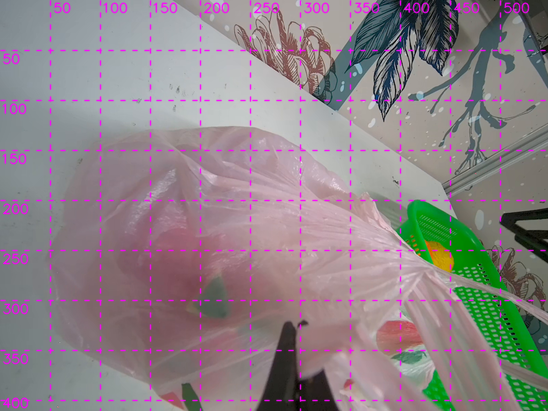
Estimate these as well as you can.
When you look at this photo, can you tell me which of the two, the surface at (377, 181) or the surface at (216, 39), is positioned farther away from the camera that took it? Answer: The surface at (377, 181) is deeper.
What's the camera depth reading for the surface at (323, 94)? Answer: Around 0.586 meters.
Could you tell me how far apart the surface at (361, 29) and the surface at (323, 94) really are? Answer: Roughly 0.152 meters.
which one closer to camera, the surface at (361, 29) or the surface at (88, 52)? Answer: The nearer one is the surface at (88, 52).
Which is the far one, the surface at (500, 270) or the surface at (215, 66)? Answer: the surface at (500, 270)
